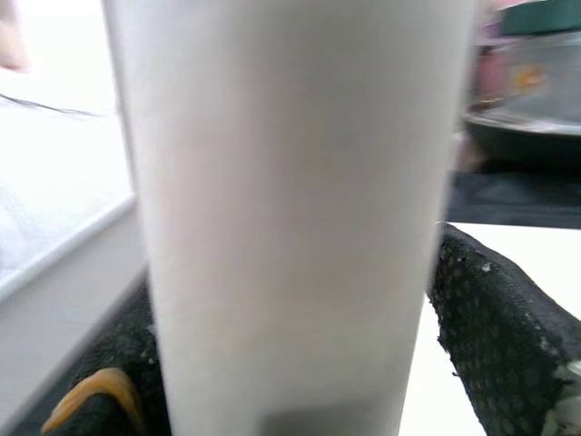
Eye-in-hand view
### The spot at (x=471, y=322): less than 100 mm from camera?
yes

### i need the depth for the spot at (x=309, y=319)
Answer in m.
0.053 m

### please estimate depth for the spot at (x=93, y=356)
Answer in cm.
5.8 cm

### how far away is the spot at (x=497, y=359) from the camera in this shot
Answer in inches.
2.4 in

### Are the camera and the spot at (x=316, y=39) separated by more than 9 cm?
no

